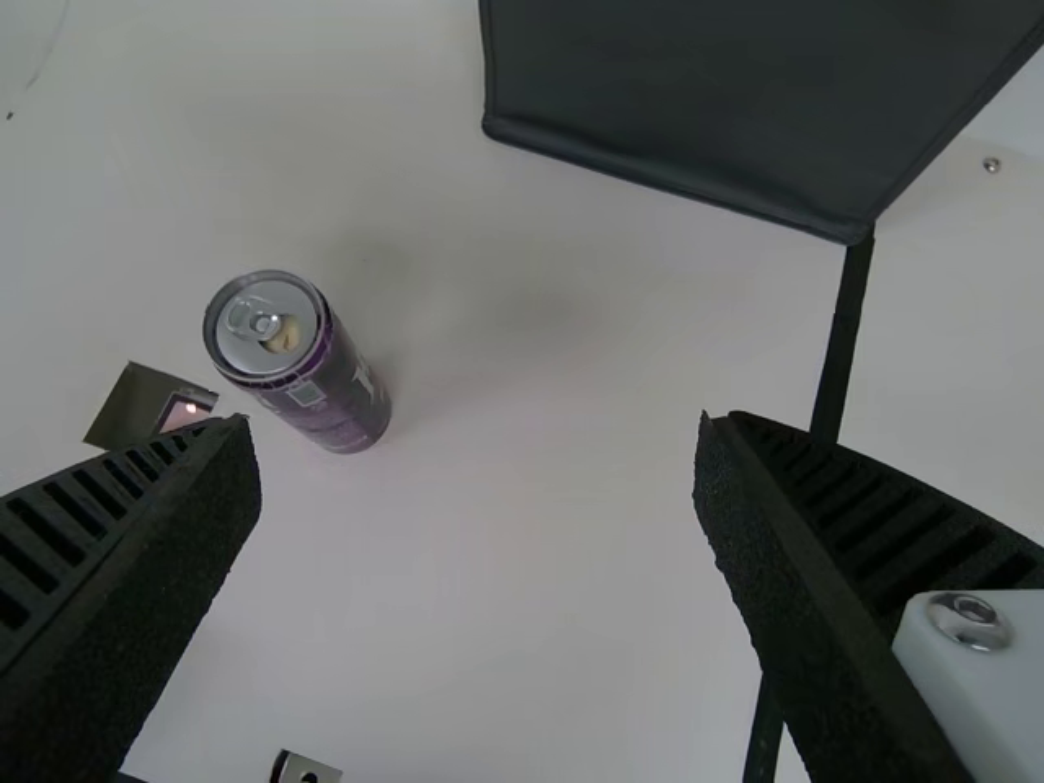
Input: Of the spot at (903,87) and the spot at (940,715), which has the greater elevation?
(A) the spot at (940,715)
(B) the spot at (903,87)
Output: (A) the spot at (940,715)
